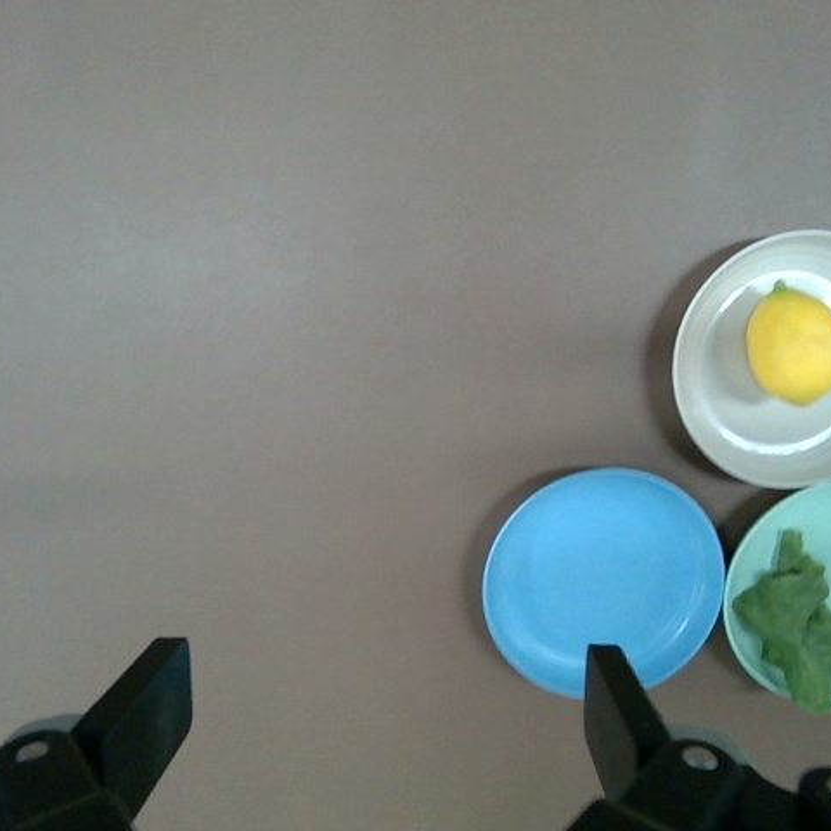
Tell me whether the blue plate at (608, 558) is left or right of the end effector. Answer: right
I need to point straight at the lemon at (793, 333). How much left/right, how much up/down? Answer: 26.7 centimeters right, 9.8 centimeters up
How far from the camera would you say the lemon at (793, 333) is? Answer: 47.3 centimeters
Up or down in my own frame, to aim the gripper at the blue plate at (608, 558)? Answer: down
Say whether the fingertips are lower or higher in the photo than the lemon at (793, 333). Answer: lower
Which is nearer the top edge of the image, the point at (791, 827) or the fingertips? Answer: the fingertips
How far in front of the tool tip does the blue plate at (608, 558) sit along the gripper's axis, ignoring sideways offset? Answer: 38.5 centimeters
